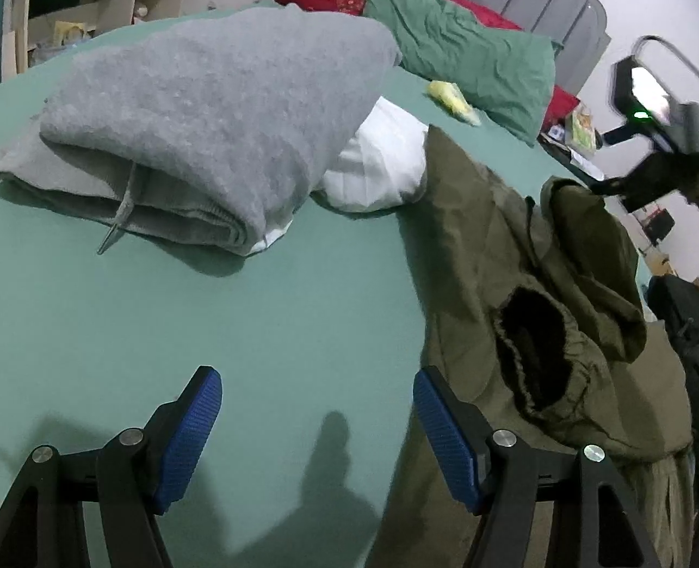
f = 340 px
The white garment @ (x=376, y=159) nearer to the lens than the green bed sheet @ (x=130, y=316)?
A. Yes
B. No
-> B
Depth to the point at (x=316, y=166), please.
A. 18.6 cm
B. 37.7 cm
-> A
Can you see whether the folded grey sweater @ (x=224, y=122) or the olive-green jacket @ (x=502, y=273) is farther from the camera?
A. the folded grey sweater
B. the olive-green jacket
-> B
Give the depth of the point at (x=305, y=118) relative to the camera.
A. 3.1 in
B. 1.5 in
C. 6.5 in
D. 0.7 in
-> C
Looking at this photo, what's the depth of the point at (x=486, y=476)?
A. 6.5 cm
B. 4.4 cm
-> A
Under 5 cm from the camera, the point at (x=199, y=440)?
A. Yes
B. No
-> B
